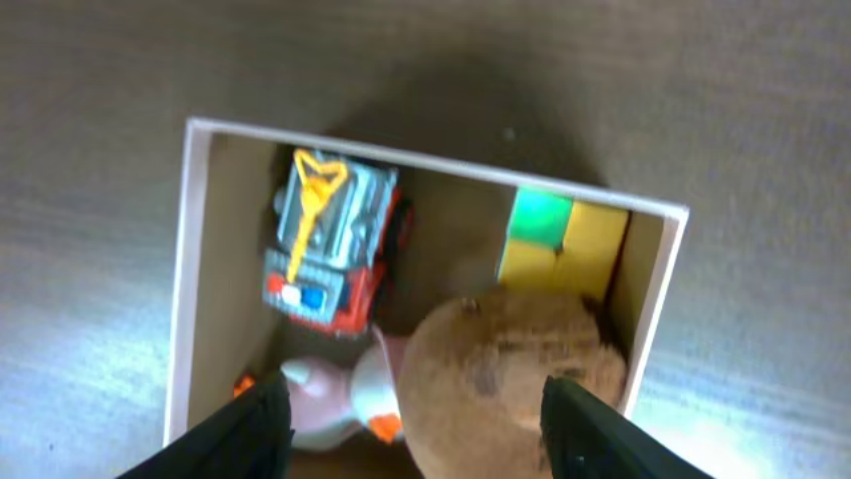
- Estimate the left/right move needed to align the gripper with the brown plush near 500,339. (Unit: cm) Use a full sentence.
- To line the gripper up with the brown plush near 500,339, it needs to move 2.9 cm to the right.
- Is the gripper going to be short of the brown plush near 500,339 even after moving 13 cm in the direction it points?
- no
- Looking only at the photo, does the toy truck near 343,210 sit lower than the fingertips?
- No.
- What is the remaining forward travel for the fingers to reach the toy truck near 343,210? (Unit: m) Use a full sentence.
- Counting only the direction the gripper points, the toy truck near 343,210 is ahead of the jaw tips by 0.111 m.
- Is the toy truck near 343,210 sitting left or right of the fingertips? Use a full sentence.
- From the hand's current position, the toy truck near 343,210 is to the left.
